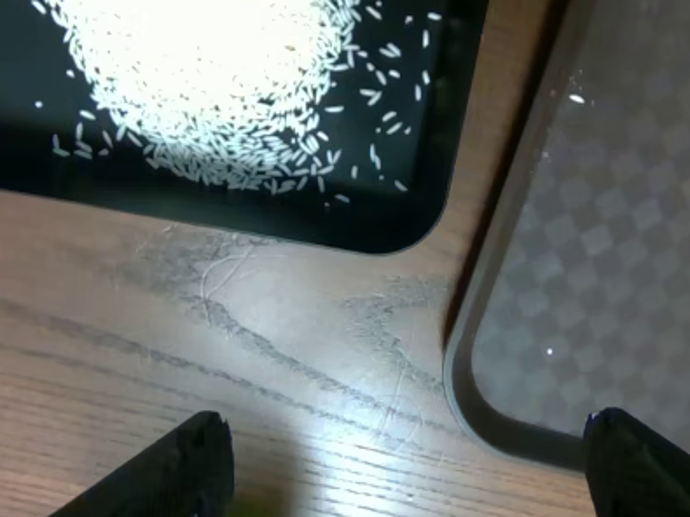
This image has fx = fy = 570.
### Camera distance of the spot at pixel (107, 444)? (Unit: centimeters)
approx. 27.7 cm

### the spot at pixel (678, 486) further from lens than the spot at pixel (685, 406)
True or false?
false

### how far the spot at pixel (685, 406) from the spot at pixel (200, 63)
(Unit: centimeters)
approx. 26.9 cm

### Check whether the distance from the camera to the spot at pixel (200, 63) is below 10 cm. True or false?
false

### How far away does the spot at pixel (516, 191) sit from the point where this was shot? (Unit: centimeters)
approx. 23.6 cm

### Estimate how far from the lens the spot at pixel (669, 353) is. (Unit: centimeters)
approx. 25.4 cm

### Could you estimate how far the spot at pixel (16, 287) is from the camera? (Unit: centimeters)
approx. 25.8 cm

